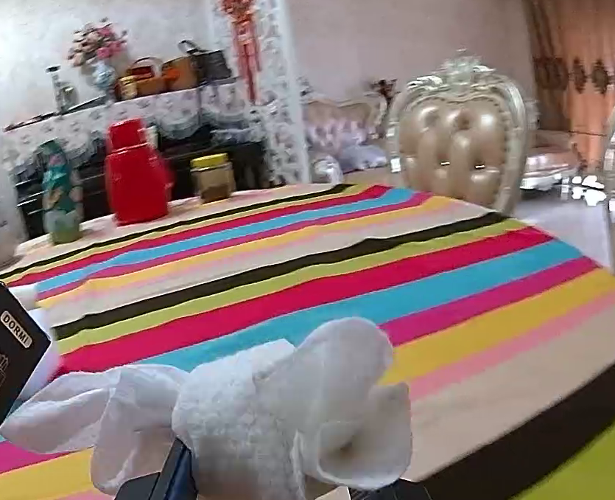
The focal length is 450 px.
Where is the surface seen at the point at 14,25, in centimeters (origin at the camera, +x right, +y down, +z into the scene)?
(-184.8, -159.4, 227.6)

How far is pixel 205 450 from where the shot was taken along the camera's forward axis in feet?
0.323

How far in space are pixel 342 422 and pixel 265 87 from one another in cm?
286.5

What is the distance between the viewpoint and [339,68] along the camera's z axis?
3.676 meters

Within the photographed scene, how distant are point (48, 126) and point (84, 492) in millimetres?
2650

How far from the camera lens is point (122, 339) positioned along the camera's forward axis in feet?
1.387

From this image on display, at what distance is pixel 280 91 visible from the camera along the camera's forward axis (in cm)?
262.3

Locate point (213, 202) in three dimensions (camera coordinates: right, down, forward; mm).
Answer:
(-218, -115, 1054)

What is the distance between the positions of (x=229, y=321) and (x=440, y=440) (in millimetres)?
251

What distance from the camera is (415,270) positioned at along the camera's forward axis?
0.522m

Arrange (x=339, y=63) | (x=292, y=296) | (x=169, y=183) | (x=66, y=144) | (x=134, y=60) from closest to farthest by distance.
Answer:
(x=292, y=296) → (x=169, y=183) → (x=66, y=144) → (x=134, y=60) → (x=339, y=63)

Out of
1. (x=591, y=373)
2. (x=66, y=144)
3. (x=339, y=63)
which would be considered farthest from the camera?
(x=339, y=63)

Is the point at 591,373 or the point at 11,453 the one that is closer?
the point at 11,453

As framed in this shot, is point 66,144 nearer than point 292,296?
No

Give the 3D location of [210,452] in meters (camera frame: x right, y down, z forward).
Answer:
(-0.023, 0.047, 0.098)

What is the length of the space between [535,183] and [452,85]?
10.144 ft

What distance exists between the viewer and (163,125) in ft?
8.802

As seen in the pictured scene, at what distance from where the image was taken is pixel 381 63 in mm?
3883

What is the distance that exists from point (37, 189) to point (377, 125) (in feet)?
8.656

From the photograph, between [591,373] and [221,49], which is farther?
[221,49]

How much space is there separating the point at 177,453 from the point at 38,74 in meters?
3.136

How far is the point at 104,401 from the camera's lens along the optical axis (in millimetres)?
124

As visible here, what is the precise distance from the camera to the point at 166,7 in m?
2.829
